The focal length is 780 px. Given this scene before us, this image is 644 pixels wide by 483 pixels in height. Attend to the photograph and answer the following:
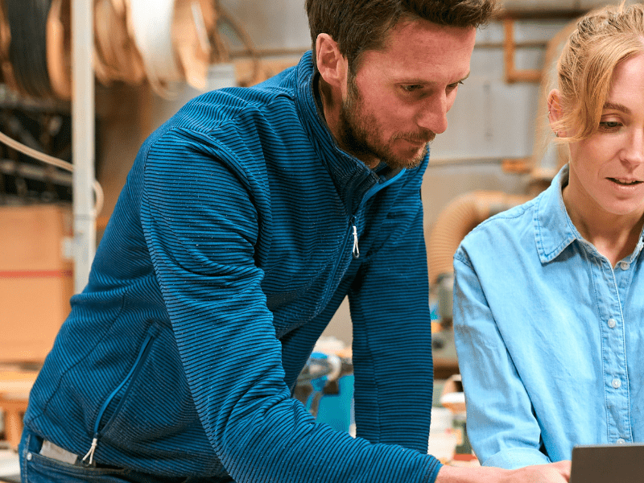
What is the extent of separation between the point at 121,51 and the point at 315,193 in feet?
11.9

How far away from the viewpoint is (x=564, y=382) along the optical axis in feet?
4.04

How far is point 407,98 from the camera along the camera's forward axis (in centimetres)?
106

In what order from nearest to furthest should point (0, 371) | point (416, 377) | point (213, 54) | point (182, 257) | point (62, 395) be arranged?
point (182, 257) → point (62, 395) → point (416, 377) → point (0, 371) → point (213, 54)

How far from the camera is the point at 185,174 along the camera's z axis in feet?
3.32

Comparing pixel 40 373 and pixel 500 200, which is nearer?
pixel 40 373

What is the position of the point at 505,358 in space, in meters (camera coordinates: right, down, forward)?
(0.29, 0.18, 1.22)

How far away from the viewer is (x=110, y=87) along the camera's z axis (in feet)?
18.5

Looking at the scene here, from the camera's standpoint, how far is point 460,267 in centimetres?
130

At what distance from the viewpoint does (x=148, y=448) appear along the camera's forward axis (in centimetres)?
118

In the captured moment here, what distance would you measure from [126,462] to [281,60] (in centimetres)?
543

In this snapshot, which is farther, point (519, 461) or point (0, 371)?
point (0, 371)

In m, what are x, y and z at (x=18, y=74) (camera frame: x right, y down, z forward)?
(-1.71, -0.94, 4.38)

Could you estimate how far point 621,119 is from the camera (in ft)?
3.91

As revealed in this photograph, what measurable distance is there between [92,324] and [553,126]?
2.65ft

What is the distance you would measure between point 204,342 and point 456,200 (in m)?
5.33

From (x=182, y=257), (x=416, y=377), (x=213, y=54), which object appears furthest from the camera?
(x=213, y=54)

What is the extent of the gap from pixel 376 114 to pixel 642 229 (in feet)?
1.71

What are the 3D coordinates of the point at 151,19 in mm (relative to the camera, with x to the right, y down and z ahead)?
(-935, -1218, 4257)

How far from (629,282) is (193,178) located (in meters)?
0.74

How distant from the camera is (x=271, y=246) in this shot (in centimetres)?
114

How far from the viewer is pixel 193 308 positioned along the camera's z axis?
955mm

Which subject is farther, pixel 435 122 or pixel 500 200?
pixel 500 200
